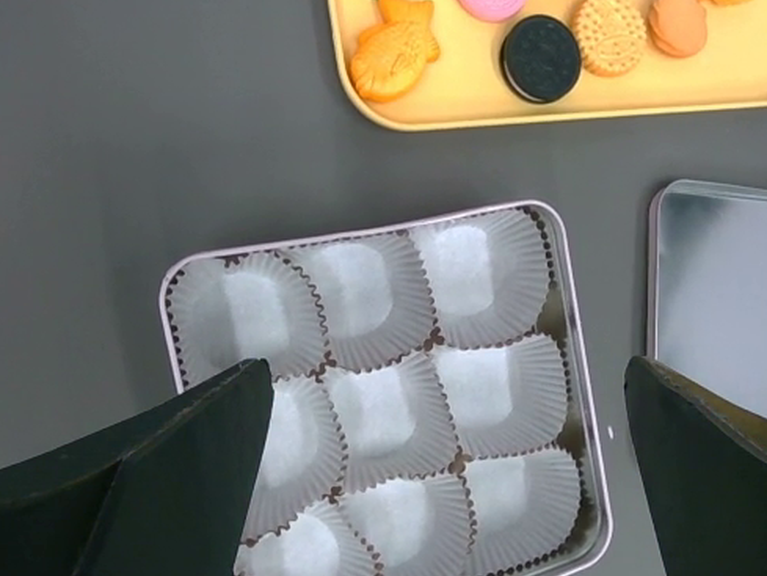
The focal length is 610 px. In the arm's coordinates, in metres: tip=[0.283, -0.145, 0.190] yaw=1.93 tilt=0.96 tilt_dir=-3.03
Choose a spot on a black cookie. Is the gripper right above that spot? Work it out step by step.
Black cookie: pixel (540, 54)
Spot straight below the gripper: (346, 350)
Gap right in the picture ≈ 0.105 m
Gap up in the picture ≈ 0.158 m
Picture right, in the arm's axes = (cos(yaw), sin(yaw)) = (cos(1.93), sin(1.93)) = (-0.352, 0.936)
Picture up, in the arm's axes = (-sin(yaw), cos(yaw)) = (-0.936, -0.352)
Move = gap right × picture right + gap up × picture up = 0.105 × (-0.352, 0.936) + 0.158 × (-0.936, -0.352) = (-0.185, 0.043) m
Target = tip + move = (0.283, -0.145) + (-0.185, 0.043) = (0.098, -0.102) m
Length of the move = √((-0.185)² + 0.043²) = 0.190 m
Lined up (within 0.02 m)? 0.190 ≥ 0.02, so no
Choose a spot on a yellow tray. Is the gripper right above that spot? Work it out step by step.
Yellow tray: pixel (750, 66)
Spot straight below the gripper: (346, 350)
Gap right in the picture ≈ 0.262 m
Gap up in the picture ≈ 0.177 m
Picture right, in the arm's axes = (cos(yaw), sin(yaw)) = (cos(1.93), sin(1.93)) = (-0.352, 0.936)
Picture up, in the arm's axes = (-sin(yaw), cos(yaw)) = (-0.936, -0.352)
Move = gap right × picture right + gap up × picture up = 0.262 × (-0.352, 0.936) + 0.177 × (-0.936, -0.352) = (-0.258, 0.183) m
Target = tip + move = (0.283, -0.145) + (-0.258, 0.183) = (0.025, 0.038) m
Length of the move = √((-0.258)² + 0.183²) = 0.316 m
Lined up (within 0.02 m)? 0.316 ≥ 0.02, so no
